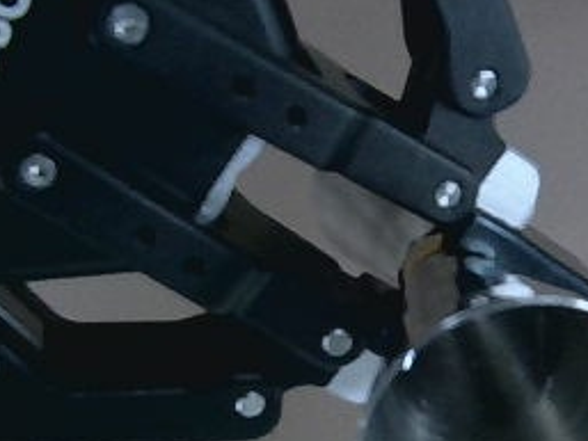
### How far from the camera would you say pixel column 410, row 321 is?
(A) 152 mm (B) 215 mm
A

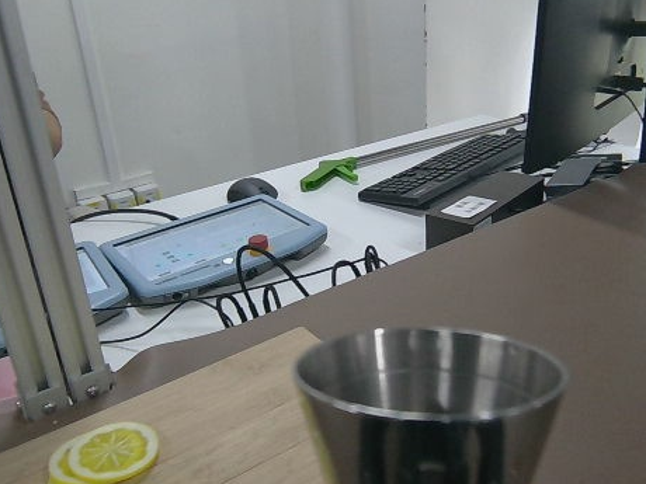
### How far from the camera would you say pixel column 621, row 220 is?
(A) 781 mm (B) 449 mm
A

